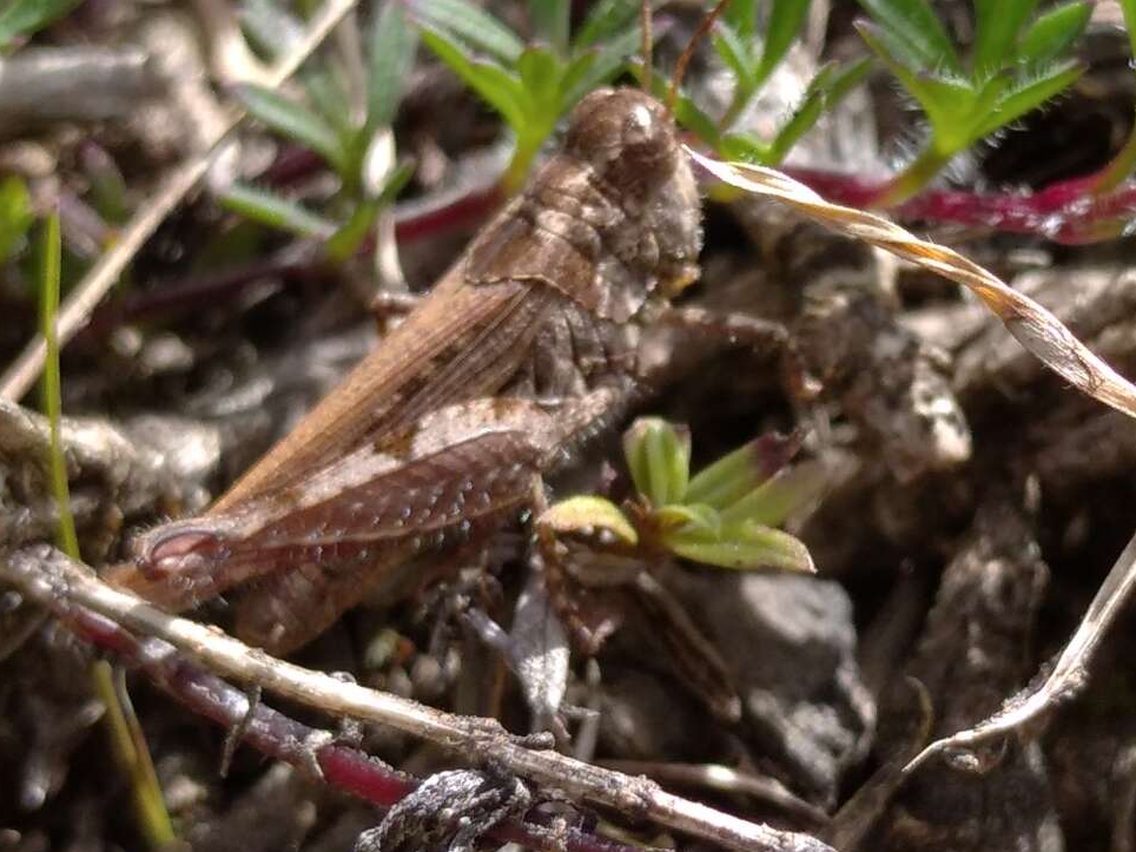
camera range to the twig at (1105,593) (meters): 0.051
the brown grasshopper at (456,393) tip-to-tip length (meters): 0.023
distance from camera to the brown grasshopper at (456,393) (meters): 0.065
